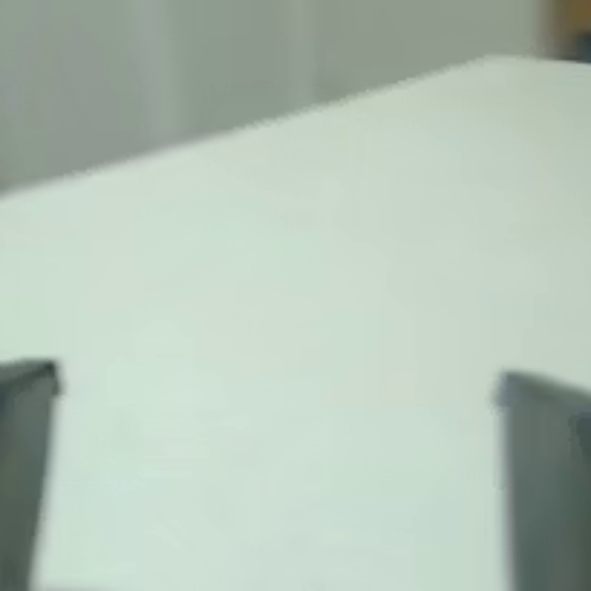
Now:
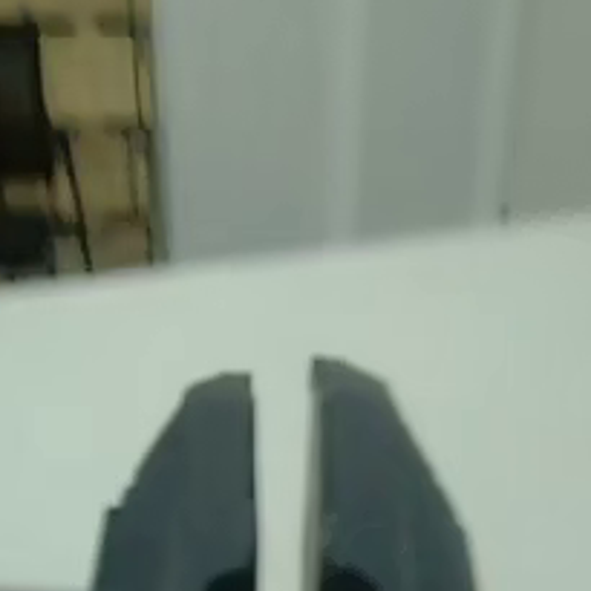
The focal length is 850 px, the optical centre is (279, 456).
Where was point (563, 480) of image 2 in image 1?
[471, 359]
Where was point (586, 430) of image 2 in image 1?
[480, 303]
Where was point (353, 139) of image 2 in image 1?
[157, 26]
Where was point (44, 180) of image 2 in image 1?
out of view
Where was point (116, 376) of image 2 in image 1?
out of view
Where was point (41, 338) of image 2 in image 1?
out of view
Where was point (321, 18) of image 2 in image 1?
out of view
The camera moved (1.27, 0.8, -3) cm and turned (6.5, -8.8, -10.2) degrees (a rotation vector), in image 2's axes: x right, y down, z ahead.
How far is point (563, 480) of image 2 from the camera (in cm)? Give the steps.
In image 1: (471, 359)
Lens distortion: small
Corrected for the turn = (471, 359) rotated by (-6.5, 8.8, 10.2) degrees = (619, 502)
Parallax in x = 619 - 563 = 56 px
Pixels from centre = 619 - 279 = 340 px
Depth = (focal length * move right - pixels from centre * move ahead) / parallax = (850 * 1.27 - 340 * (-3)) / 56 = (1079.5 - (-1020)) / 56 = 2099.5 / 56 = 37.5 cm
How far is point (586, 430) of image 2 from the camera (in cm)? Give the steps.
In image 1: (480, 303)
Lens distortion: small
Corrected for the turn = (480, 303) rotated by (-6.5, 8.8, 10.2) degrees = (637, 447)
Parallax in x = 637 - 586 = 51 px
Pixels from centre = 637 - 279 = 358 px
Depth = (focal length * move right - pixels from centre * move ahead) / parallax = (850 * 1.27 - 358 * (-3)) / 51 = (1079.5 - (-1074)) / 51 = 2153.5 / 51 = 42.2 cm
